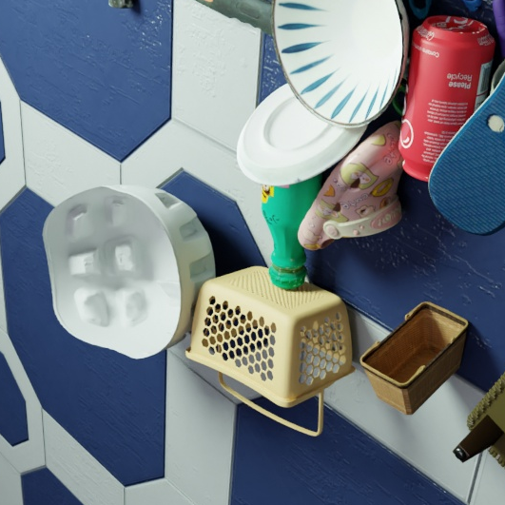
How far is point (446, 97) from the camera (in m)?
0.768
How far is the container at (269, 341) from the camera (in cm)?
105.8
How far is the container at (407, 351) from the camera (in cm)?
91.4
